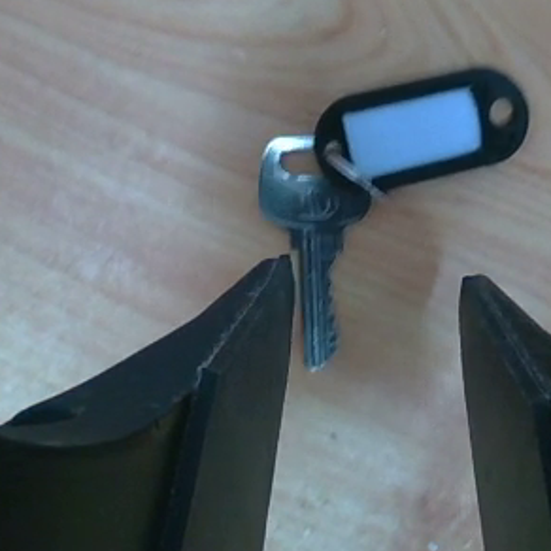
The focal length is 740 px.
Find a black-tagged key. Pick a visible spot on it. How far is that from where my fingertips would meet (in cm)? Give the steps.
Where the fingertips would meet: pixel (372, 289), depth ~ 14.9 cm
Black-tagged key: pixel (387, 138), depth ~ 16.0 cm
Ahead = object depth - fingertip depth = 16.0 - 14.9 = 1.1 cm
Right of the fingertips ~ 0.3 cm
Down from the fingertips ~ -3.1 cm
Distance = sqrt(ahead**2 + right**2 + down**2) = sqrt(1.1**2 + 0.3**2 + (-3.1)**2) = 3.3 cm
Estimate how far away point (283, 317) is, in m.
0.134
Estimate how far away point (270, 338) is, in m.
0.120
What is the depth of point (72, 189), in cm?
15.7
